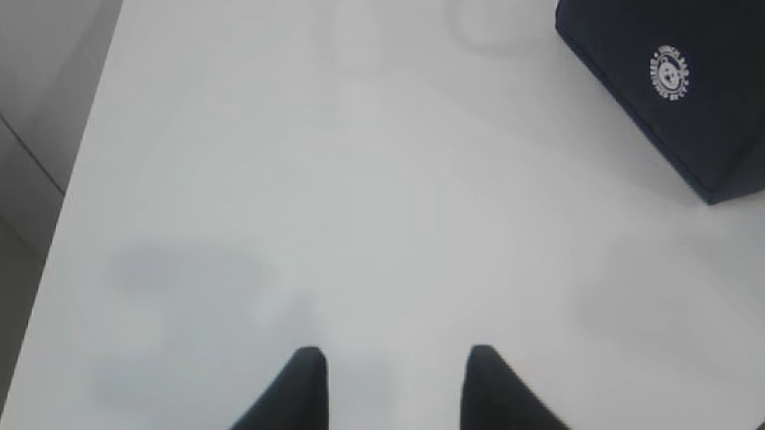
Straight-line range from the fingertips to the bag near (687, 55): 342 mm.
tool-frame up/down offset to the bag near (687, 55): Up: 32 mm.
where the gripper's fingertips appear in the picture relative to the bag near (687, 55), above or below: Below.
